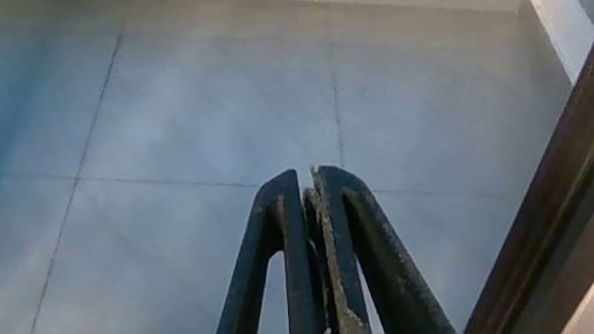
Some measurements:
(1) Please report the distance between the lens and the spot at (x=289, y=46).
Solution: 189.0 cm
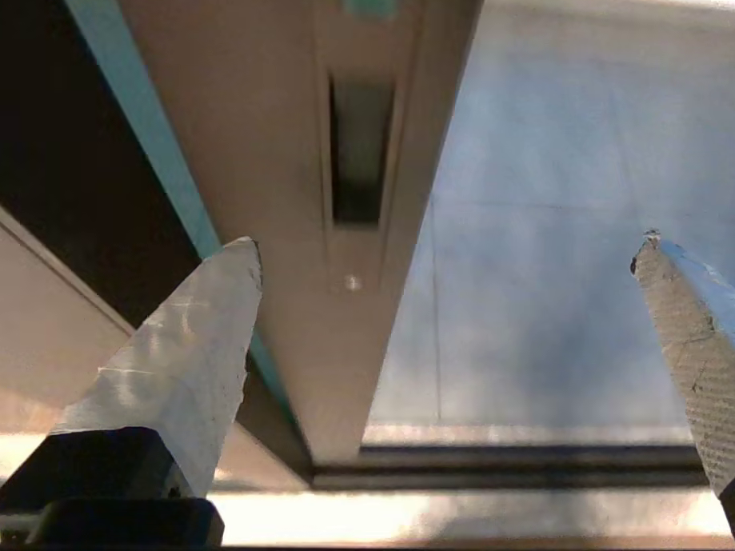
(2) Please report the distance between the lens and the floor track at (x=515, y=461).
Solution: 112.5 cm
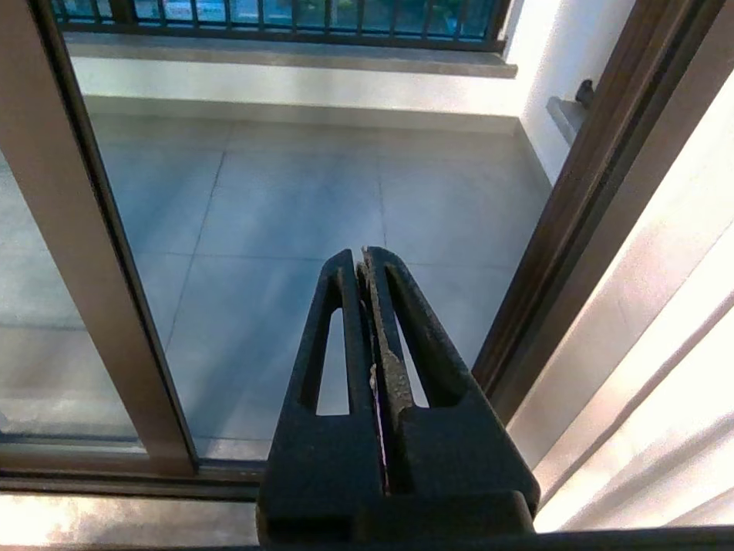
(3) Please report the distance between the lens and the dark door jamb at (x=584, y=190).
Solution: 53.0 cm
